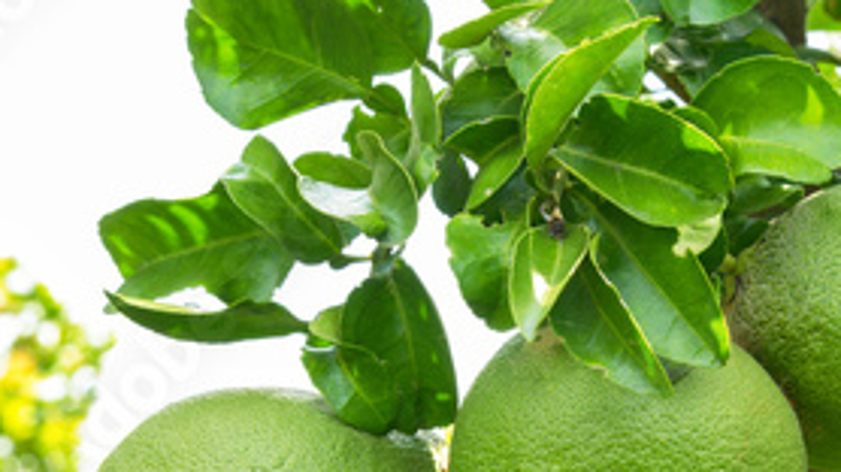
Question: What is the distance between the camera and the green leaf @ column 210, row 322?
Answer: Relative to the camera, the green leaf @ column 210, row 322 sits at a depth of 723 mm.

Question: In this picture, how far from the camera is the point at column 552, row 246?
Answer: Looking through the camera, the point at column 552, row 246 is about 667 mm away.

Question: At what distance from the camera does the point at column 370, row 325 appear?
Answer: The estimated depth of the point at column 370, row 325 from the camera is 723 mm.

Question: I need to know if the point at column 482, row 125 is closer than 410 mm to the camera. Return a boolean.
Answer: False

